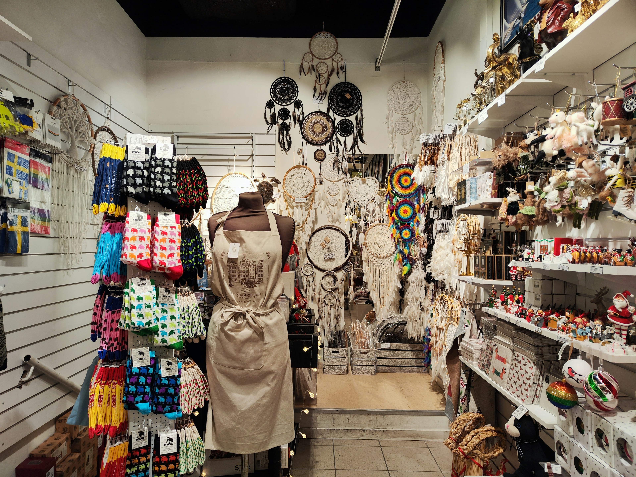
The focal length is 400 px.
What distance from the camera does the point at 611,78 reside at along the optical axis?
5.70 feet

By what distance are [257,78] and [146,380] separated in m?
3.87

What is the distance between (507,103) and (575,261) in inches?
41.4

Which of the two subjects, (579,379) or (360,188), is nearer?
(579,379)

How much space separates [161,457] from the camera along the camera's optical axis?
2023 millimetres

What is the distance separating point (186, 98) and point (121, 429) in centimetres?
390

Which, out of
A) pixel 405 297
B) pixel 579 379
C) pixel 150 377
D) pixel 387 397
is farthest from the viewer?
pixel 405 297

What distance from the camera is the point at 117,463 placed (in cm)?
199

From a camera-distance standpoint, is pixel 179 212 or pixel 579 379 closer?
pixel 579 379

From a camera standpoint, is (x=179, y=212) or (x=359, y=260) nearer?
(x=179, y=212)

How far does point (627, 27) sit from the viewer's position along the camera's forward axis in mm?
1450

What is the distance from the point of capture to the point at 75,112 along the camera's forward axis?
125 inches

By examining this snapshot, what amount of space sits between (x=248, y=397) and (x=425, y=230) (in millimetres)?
2546

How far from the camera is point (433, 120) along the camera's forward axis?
4504 mm

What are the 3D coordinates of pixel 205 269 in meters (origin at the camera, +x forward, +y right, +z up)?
(3.79, -1.07, -0.29)

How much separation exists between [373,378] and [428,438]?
90 cm

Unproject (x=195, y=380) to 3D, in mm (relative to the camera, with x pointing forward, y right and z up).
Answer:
(2215, -678, -781)

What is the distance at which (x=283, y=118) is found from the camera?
4789 mm

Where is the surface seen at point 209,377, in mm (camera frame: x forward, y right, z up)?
(2322, -626, -807)

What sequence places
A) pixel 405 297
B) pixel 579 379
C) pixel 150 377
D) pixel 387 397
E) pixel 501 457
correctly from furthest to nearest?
pixel 405 297 > pixel 387 397 > pixel 501 457 > pixel 150 377 > pixel 579 379

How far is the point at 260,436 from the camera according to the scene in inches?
90.4

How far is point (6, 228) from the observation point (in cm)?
243

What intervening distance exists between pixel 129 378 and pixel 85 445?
1.44 metres
